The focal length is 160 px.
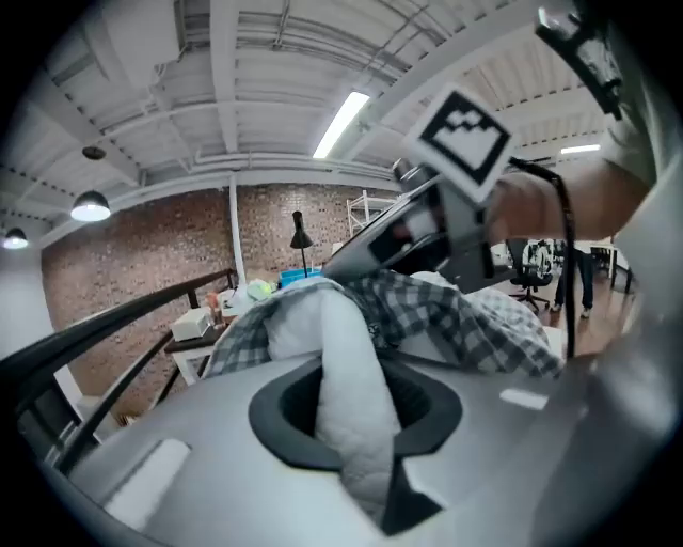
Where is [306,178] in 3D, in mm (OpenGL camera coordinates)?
(-751, 1748, -2827)

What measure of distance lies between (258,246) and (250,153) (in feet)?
4.875

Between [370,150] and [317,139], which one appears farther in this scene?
[370,150]

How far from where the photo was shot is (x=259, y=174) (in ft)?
7.983

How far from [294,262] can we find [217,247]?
1.349 meters

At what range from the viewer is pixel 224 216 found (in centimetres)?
226.8

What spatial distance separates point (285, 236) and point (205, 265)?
146.1 centimetres

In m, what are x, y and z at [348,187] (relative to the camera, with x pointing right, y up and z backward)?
(0.056, 1.775, -3.264)

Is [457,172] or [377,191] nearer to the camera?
[457,172]

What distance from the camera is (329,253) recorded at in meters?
3.139

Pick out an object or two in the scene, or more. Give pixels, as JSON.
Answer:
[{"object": "bare white pillow", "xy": [339, 354]}, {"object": "checked case", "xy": [459, 315]}]

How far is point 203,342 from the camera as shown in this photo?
20.42 inches

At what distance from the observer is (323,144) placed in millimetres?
1733

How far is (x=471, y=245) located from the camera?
0.105 m

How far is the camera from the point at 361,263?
0.146m

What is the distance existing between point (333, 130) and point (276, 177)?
5.111 feet

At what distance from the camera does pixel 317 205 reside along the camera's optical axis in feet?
9.791

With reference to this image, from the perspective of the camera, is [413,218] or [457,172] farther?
[413,218]
